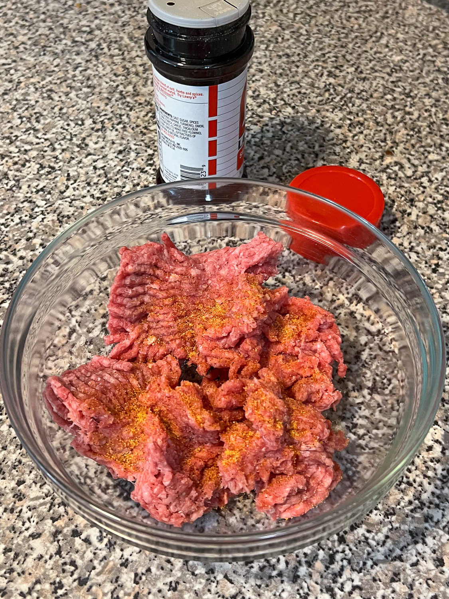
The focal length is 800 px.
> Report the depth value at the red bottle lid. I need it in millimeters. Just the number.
509
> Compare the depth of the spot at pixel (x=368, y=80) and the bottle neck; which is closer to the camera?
bottle neck
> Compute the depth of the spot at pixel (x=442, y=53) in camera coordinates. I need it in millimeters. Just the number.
700
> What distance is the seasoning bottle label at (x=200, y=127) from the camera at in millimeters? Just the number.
499
